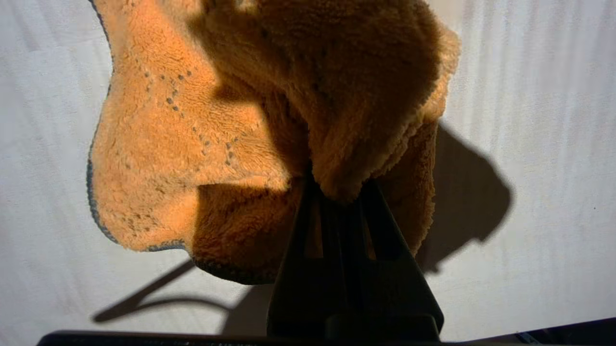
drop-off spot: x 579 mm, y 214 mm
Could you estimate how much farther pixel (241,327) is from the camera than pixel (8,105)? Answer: approx. 0.051 m
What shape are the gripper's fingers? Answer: They are long and taper toward the tips, with openings in them.
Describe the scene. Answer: A black gripper reaches up from the bottom of the view to a fluffy orange cloth with a dark edge. The cloth is bunched up on a pale surface with a faint wood-like grain. Strong light casts dark shadows across the cloth and the surface.
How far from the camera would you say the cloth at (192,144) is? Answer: approx. 0.125 m
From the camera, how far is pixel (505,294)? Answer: approx. 0.197 m
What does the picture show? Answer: It shows a black gripper at a bunched-up, fluffy orange cloth on a pale surface.
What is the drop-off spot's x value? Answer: The drop-off spot's x value is 579 mm.
